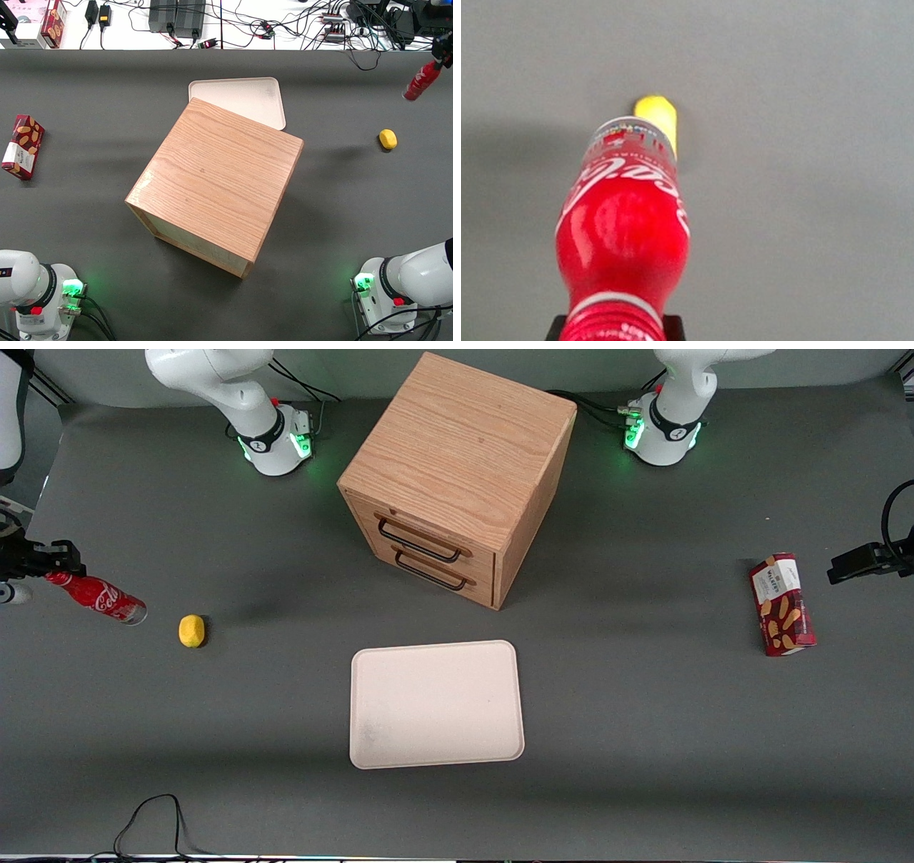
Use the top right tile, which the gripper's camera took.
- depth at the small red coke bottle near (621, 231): 0.15 m.
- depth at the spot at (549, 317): 0.58 m.
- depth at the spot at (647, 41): 0.50 m.
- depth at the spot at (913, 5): 0.53 m.
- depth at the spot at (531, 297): 0.57 m.
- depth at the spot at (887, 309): 0.65 m.
